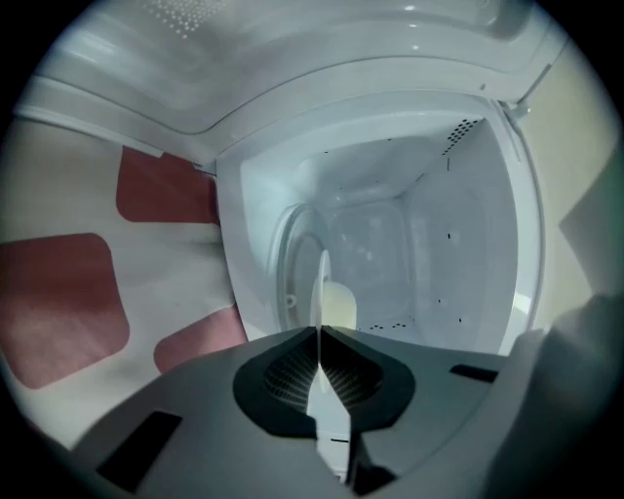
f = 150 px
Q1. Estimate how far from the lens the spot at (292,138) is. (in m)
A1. 0.079 m.

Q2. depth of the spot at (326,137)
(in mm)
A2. 81 mm.

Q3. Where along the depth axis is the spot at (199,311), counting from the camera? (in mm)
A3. 92 mm.

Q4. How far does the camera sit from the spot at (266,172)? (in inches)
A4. 4.3 in.

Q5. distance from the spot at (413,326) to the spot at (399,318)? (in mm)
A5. 39 mm.

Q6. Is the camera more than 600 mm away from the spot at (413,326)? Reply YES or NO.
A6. NO.

